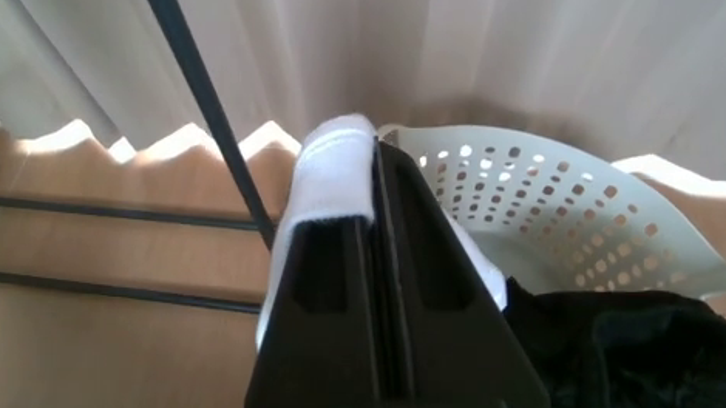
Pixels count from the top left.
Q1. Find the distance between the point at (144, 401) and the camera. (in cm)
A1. That's 87.3 cm.

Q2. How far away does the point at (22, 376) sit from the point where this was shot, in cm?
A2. Around 89.4 cm.

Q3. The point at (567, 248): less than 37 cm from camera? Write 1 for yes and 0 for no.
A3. 0

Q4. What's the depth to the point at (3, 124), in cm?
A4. 105.3 cm.

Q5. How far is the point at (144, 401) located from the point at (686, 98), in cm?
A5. Estimated: 103.8 cm.

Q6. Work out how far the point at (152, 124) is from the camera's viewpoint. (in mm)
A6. Approximately 1039 mm.

